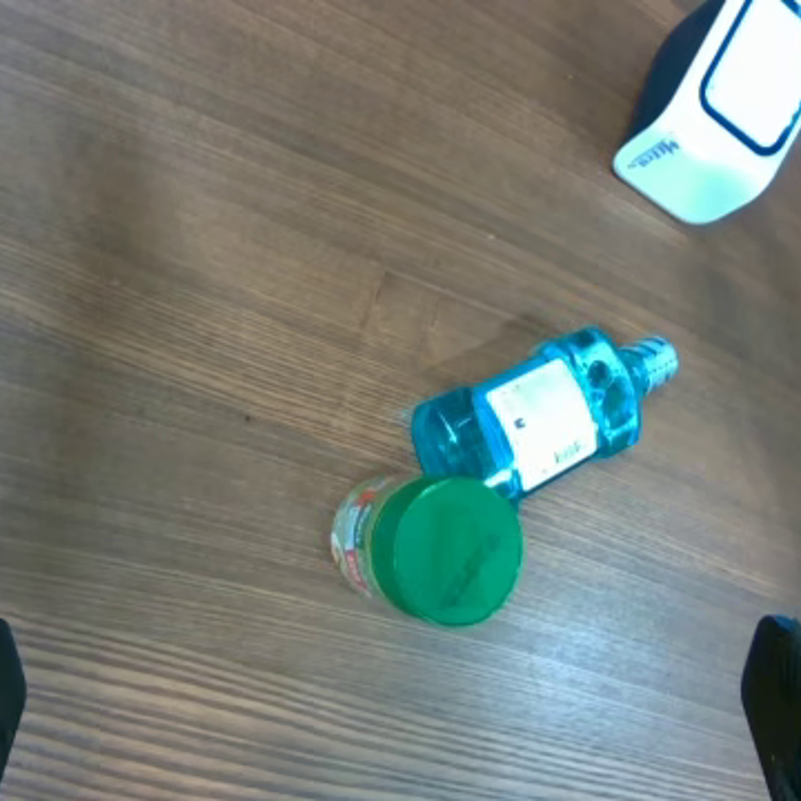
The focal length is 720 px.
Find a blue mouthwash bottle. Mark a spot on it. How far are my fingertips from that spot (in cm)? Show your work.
Where the fingertips would meet: at (379, 657), depth ≈ 9.5 cm
Blue mouthwash bottle: at (506, 432), depth ≈ 38.8 cm
Ahead = object depth − fingertip depth = 38.8 − 9.5 = 29.3 cm
Right of the fingertips ≈ 6.5 cm
Down from the fingertips ≈ -1.7 cm
Distance = √(ahead² + right² + down²) = √(29.3² + 6.5² + (-1.7)²) = 30.1 cm
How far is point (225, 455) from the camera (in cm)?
36.4
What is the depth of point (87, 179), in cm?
35.0
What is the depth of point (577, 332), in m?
0.422
